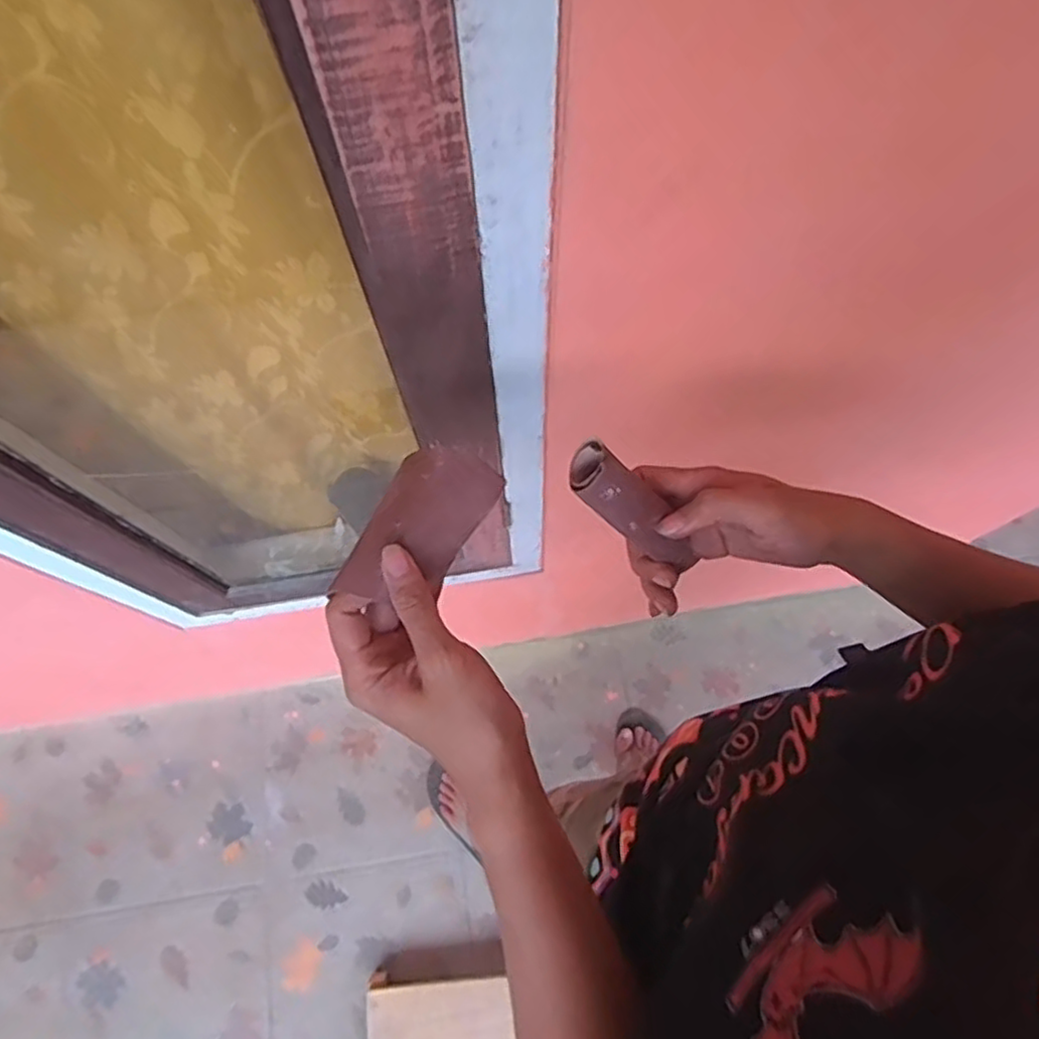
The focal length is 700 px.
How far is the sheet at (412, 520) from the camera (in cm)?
40.1
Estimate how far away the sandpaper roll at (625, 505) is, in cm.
41.4
